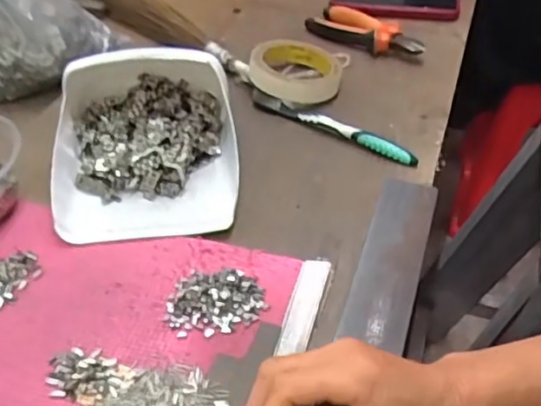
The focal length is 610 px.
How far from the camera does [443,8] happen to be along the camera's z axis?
782 millimetres

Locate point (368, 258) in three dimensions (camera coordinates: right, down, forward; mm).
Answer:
(80, 45, 487)

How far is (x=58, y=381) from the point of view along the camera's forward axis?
1.343 ft

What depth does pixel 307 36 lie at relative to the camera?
0.768 meters

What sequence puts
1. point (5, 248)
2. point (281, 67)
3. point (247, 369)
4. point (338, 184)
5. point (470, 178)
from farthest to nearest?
point (470, 178) > point (281, 67) > point (338, 184) > point (5, 248) > point (247, 369)

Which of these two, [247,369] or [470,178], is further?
[470,178]

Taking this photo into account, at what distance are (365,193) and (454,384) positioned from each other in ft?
0.732

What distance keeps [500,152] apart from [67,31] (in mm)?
1003

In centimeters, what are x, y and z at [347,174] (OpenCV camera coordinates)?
(7.2, -2.6, 56.6)

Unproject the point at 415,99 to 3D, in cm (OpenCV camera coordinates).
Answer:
(15.7, -11.1, 65.6)

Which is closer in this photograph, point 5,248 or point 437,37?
point 5,248

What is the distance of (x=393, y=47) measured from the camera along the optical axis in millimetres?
716

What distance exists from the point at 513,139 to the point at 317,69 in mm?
794

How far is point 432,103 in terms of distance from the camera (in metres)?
0.647

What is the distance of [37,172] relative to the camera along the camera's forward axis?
604 mm

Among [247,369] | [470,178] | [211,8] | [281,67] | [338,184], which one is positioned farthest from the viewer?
[470,178]

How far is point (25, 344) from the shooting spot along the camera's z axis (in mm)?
433

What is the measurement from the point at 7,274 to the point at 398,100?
41.6 centimetres

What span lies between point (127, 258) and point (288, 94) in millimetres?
250

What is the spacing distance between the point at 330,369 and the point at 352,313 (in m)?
0.120

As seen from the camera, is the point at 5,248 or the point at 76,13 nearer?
the point at 5,248

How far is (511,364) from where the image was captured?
36.8 cm

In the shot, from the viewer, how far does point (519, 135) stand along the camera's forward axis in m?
1.316
